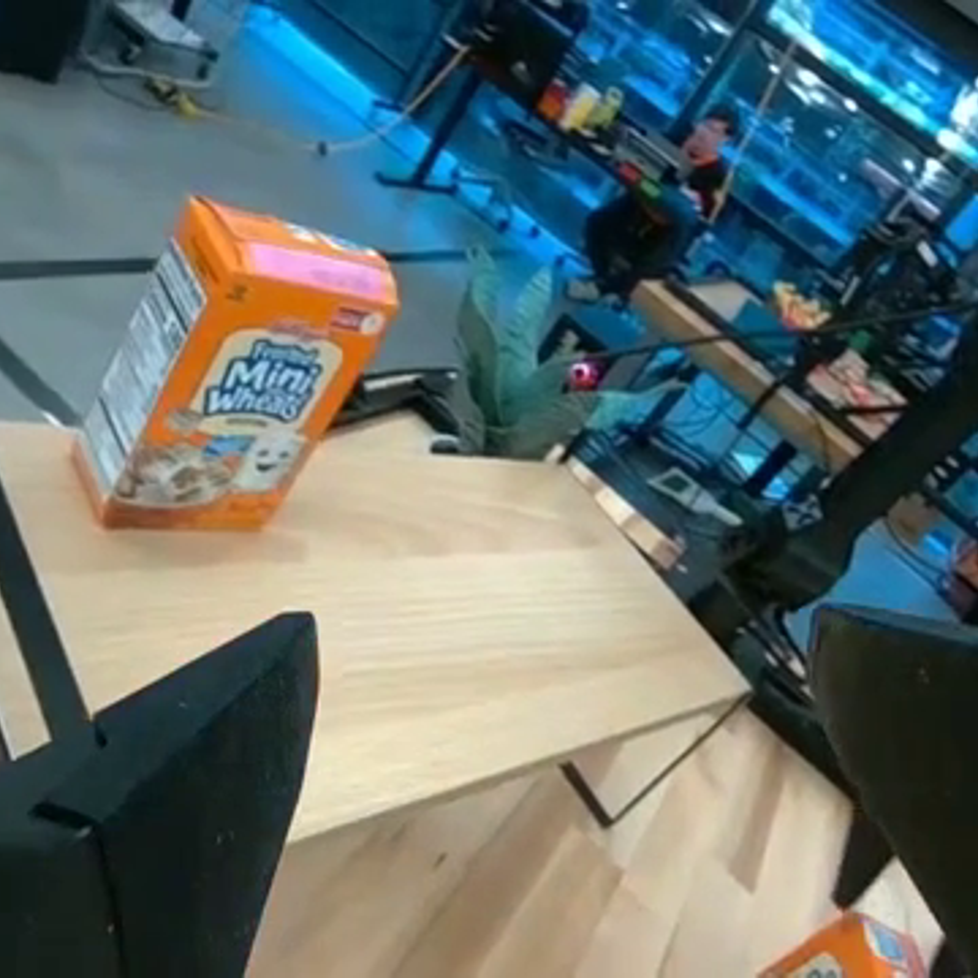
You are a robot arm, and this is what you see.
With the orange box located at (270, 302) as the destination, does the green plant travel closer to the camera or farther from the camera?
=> Closer
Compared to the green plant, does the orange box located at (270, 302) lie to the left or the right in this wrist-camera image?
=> Left
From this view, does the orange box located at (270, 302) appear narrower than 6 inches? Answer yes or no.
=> Yes
